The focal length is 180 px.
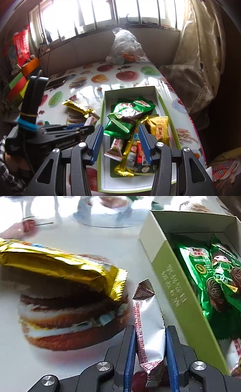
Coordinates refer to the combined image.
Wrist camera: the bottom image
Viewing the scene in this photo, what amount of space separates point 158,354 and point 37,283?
0.11 m

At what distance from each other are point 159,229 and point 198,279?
0.06m

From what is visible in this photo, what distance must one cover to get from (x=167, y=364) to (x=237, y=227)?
212mm

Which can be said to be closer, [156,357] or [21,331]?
[156,357]

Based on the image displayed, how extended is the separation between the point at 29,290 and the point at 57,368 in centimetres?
6.6

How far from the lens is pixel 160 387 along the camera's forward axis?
0.13 meters

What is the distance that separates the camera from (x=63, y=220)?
0.18 metres

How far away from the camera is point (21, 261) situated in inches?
5.09

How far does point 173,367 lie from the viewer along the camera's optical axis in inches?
3.11

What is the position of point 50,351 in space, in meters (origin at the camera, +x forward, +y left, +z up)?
(0.123, 0.053, -0.042)

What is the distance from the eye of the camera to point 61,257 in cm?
13.0

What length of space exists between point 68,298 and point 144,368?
0.08 m

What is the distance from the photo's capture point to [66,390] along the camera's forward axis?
0.236 ft

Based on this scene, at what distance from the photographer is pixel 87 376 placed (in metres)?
0.08

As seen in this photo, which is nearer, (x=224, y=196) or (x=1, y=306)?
(x=1, y=306)

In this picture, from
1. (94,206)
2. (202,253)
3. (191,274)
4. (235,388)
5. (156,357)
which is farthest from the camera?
(94,206)

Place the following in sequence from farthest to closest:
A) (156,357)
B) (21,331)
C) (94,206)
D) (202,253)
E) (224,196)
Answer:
(224,196) > (94,206) > (202,253) > (21,331) > (156,357)

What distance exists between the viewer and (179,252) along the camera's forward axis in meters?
0.17

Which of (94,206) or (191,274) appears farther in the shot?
(94,206)

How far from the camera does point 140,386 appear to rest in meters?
0.12

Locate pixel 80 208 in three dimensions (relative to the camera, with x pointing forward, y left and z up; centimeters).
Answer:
(19.2, 5.0, 9.7)

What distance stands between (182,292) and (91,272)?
0.07m

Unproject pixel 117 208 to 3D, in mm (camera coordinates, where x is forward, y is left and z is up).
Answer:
(204, 6, 103)
